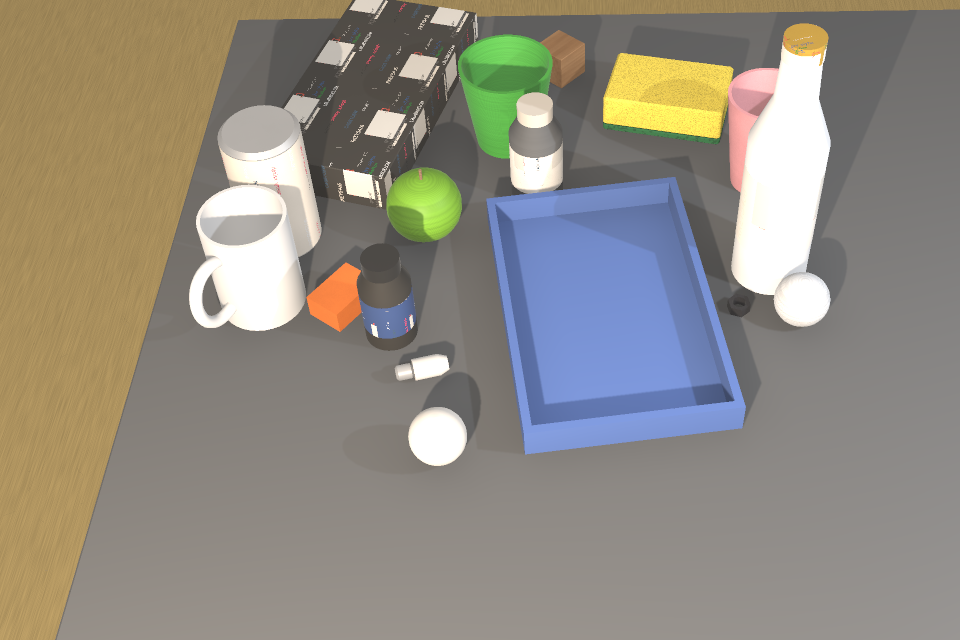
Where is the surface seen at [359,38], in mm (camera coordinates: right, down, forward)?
(-115, -269, 1228)

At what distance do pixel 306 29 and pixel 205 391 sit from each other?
1.529 feet

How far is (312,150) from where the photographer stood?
1125mm

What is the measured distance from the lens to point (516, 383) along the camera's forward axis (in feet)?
3.144

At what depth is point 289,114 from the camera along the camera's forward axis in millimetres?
1029

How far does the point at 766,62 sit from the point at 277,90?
0.471 meters

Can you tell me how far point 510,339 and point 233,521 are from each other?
247 mm

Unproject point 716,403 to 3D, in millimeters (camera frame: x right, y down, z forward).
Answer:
(172, 61, 936)

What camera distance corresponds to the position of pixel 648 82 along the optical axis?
1.164m

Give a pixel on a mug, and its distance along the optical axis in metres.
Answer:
(252, 270), 0.990 metres

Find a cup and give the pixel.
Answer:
(501, 74)

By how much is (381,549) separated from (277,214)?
0.950 feet

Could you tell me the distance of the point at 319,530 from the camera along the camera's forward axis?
914mm

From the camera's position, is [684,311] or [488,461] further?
[684,311]

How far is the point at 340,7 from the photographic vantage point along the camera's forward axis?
288.3cm

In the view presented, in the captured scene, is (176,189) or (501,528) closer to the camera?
(501,528)

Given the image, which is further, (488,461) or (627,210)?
(627,210)

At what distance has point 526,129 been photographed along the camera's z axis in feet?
3.489

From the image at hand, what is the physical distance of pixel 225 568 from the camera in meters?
0.898
